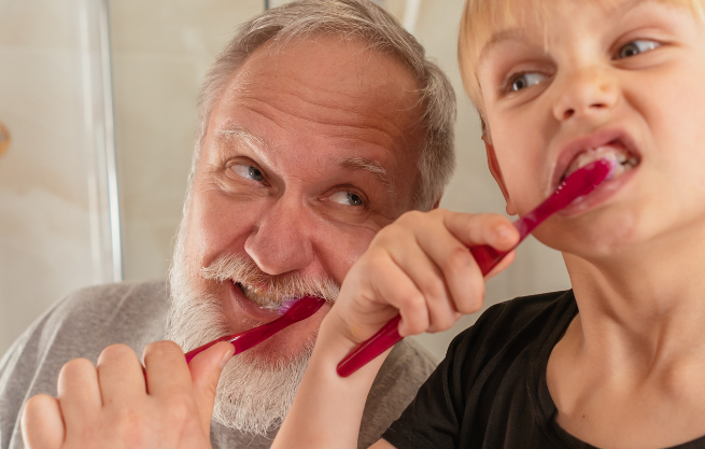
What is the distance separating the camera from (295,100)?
854mm

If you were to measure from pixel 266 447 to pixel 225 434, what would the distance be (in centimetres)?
6

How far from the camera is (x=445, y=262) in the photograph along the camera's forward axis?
472 millimetres

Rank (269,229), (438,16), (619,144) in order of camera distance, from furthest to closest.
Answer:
1. (438,16)
2. (269,229)
3. (619,144)

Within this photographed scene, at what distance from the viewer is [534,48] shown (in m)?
0.49

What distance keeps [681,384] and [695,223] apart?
10cm

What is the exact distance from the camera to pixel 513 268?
1366 mm

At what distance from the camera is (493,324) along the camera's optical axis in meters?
0.68

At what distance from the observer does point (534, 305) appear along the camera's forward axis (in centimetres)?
69

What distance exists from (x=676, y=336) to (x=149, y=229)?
121 centimetres

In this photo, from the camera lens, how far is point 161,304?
109 cm

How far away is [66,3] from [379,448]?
46.8 inches

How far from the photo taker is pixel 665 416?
50 centimetres

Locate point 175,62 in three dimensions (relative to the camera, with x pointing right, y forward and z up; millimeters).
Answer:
(-316, 1562, 290)

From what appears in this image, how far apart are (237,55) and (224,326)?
30cm

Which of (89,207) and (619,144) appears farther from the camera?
(89,207)

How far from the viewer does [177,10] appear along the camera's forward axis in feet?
5.06

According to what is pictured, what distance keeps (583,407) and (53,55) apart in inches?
49.9

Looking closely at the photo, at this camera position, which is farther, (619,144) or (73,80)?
(73,80)

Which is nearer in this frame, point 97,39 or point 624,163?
point 624,163

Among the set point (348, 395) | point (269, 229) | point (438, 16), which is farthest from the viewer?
point (438, 16)

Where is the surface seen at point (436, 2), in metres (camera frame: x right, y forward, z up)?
(0.15, 1.51, 0.39)

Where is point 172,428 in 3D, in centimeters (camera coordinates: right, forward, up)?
(-11, 54, -13)
